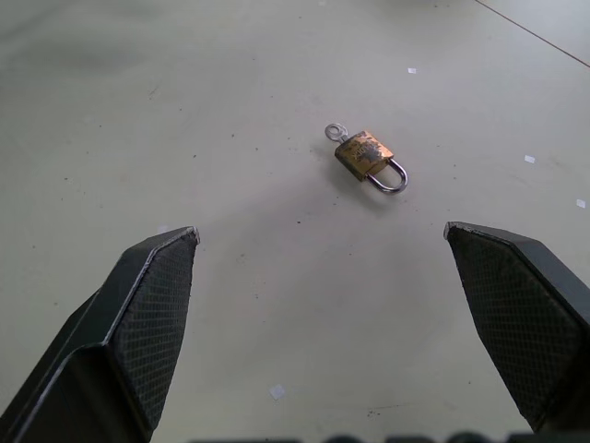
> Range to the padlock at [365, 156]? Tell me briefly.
Maybe 7.4 inches.
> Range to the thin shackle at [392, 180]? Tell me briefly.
Maybe 7.4 inches.
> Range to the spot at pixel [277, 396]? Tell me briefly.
Maybe 5.2 inches.
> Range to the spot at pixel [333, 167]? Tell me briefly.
Maybe 7.6 inches.
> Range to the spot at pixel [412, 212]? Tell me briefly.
Maybe 6.9 inches.
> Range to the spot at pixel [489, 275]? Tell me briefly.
Maybe 3.2 inches.
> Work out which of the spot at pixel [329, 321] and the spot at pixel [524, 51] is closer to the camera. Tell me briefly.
The spot at pixel [329, 321] is closer to the camera.
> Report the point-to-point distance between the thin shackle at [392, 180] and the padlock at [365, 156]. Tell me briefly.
Looks like 0.7 inches.
